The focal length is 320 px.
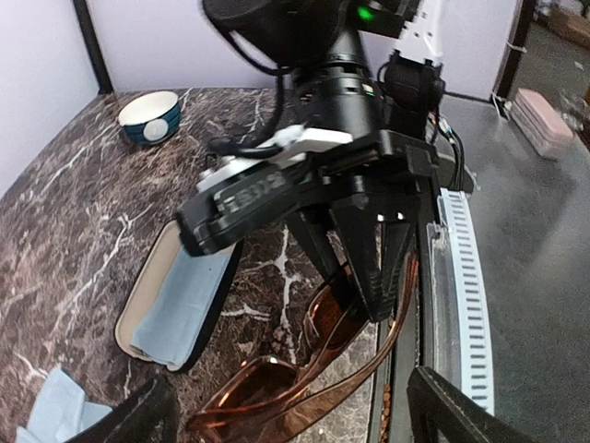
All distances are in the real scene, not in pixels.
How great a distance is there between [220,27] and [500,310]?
368 millimetres

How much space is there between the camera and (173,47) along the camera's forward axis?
66.0cm

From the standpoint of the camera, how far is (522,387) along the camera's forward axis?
9.11 inches

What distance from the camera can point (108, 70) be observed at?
73.1 cm

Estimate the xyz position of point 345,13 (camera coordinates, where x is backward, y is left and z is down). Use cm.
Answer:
(-15.4, -3.3, -12.1)

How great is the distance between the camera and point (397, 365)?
27.0cm

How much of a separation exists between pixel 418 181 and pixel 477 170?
359 mm

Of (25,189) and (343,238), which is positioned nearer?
(343,238)

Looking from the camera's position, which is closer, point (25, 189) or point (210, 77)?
point (25, 189)

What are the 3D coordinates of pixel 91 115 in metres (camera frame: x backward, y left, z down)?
(-0.622, 0.463, -0.253)

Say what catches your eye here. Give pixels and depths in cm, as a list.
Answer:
- folded blue cloth (184, 300): 30.9 cm
- loose cloth (51, 411): 23.0 cm

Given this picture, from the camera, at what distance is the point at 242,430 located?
125 millimetres

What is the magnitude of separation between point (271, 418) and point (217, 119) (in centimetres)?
52.2

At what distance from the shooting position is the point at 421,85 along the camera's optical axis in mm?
373

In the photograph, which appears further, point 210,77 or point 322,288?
point 210,77

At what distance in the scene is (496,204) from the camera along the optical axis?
39.2 centimetres

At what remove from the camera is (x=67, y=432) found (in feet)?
0.69

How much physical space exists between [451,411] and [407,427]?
0.22m
